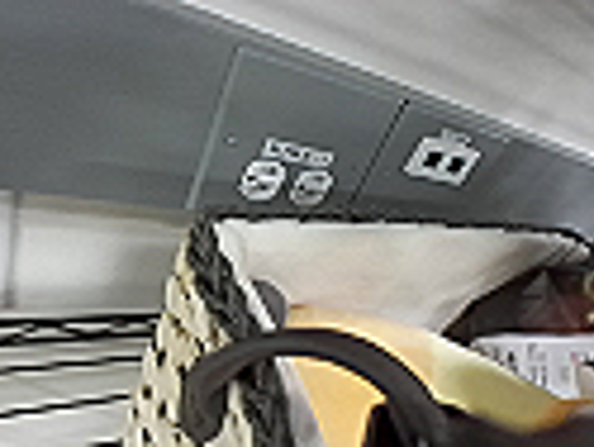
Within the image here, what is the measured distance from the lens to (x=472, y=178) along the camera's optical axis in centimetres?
39.0

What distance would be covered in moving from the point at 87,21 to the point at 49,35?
2.0 centimetres

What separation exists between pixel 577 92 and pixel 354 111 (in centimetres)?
29.5

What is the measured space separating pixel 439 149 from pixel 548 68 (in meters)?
0.159

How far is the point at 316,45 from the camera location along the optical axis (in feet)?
1.013

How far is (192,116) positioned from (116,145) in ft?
0.158

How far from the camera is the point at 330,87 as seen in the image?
0.929 ft

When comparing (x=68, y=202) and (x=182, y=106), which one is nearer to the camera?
(x=182, y=106)

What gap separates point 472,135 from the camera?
0.356 meters

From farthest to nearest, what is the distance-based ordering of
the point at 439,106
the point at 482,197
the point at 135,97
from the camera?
the point at 482,197, the point at 439,106, the point at 135,97

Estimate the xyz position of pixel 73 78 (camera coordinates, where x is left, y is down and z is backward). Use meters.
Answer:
(0.118, -0.077, -0.236)

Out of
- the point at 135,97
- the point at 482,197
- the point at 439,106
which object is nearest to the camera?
the point at 135,97

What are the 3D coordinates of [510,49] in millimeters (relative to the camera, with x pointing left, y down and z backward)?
(-191, -155, -370)

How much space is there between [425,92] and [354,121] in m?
0.103

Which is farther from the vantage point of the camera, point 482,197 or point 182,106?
point 482,197

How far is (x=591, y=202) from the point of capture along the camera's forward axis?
1.631 ft

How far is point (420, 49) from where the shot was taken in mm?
340

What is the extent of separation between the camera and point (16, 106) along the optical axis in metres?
0.237

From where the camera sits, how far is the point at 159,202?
0.297 metres

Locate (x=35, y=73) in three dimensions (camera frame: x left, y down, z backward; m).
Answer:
(0.133, -0.077, -0.230)

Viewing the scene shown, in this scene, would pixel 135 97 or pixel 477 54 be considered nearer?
pixel 135 97

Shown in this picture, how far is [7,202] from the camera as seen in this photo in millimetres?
313
